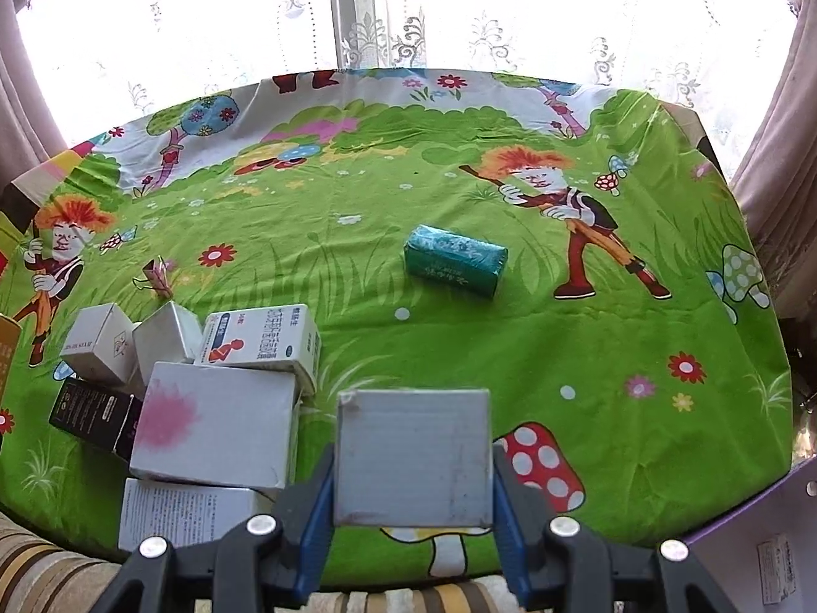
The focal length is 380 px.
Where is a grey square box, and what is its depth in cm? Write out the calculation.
Pixel: (414, 453)
Opposite edges: (336, 458), (491, 458)
Span in the image = 491 − 336 = 155 px
Real span ≈ 4.3 cm
Distance = focal length × real span / span in the image = 380 × 4.3 / 155 = 10.5 cm
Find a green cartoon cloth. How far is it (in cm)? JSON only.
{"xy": [626, 350], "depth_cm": 24.0}
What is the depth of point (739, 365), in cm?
22.2
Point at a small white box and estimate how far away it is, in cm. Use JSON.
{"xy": [98, 350], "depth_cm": 17.2}
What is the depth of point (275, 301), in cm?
27.0
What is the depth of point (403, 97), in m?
0.458
